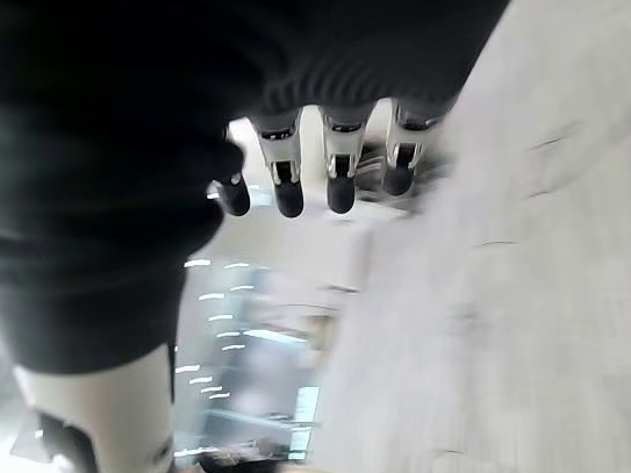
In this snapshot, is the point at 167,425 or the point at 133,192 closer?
the point at 133,192

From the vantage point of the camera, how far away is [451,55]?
0.072 meters

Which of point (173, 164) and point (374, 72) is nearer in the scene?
point (173, 164)

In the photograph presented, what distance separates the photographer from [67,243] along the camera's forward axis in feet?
0.162

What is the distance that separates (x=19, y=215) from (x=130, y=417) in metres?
0.046

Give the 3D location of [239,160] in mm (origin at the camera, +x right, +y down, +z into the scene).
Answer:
(-13, -13, 64)

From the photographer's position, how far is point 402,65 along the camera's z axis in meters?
0.073

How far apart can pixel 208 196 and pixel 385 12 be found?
0.042 m

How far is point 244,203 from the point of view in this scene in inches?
8.13

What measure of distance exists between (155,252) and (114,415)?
0.038 meters

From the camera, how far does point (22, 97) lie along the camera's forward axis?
0.042m

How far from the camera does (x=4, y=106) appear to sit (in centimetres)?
4.3

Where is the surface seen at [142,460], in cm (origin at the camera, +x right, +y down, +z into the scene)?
(-3.9, 5.1, 7.8)

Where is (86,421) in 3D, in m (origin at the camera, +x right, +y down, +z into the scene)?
(-0.043, 0.035, 0.066)

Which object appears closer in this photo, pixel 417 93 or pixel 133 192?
pixel 133 192

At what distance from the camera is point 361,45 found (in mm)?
67

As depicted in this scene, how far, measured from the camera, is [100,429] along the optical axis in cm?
6.8

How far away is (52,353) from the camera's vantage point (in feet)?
0.192

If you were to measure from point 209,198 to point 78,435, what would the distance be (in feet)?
0.172

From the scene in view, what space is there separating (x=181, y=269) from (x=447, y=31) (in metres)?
0.063

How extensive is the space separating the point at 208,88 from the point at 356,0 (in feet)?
0.089
